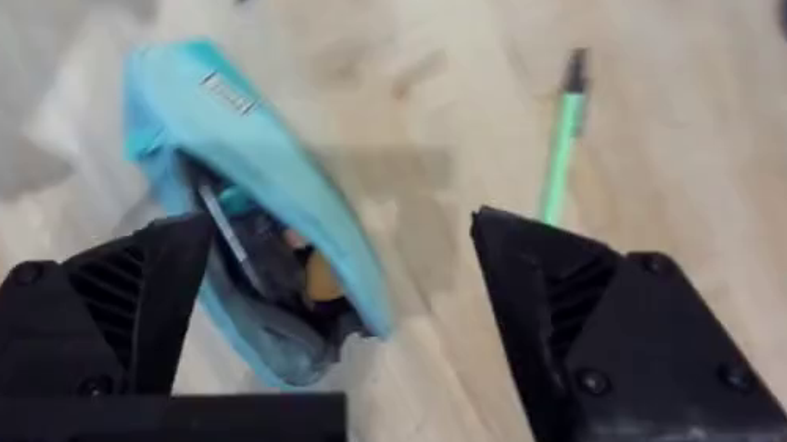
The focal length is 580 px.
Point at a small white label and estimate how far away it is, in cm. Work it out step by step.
Location: (241, 104)
Endpoints: (206, 77), (249, 109)
Apparent size = √((249 - 206)² + (109 - 77)²) = 54 px
Real size ≈ 3.2 cm
Depth = focal length × real size / apparent size = 580 × 3.2 / 54 = 34.4 cm
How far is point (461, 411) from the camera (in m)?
0.441
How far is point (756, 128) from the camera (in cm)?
44.4
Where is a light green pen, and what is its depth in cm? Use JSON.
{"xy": [573, 95], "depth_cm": 41.6}
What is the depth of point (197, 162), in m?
0.319
